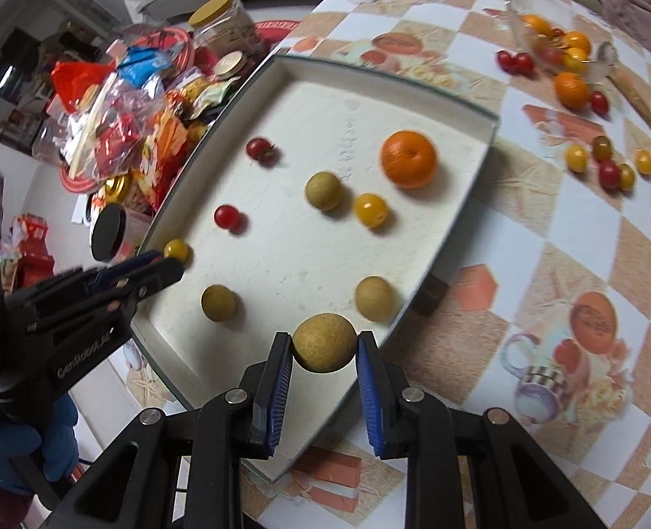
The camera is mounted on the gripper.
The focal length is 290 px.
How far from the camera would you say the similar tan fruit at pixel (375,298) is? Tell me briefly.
16.3 centimeters.
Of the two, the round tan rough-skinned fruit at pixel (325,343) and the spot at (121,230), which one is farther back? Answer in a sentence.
The spot at (121,230) lies farther out.
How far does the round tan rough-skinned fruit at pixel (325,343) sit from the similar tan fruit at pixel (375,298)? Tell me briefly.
Roughly 6.3 centimeters.
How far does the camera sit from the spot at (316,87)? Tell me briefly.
Approximately 23.4 centimeters.
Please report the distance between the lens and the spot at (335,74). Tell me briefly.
Somewhere near 21.0 centimeters.
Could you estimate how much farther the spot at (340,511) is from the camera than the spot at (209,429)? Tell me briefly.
Roughly 9.9 centimeters.
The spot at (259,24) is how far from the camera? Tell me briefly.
Depth: 59.4 centimeters.
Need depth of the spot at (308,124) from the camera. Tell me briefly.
Maybe 22.7 centimeters.
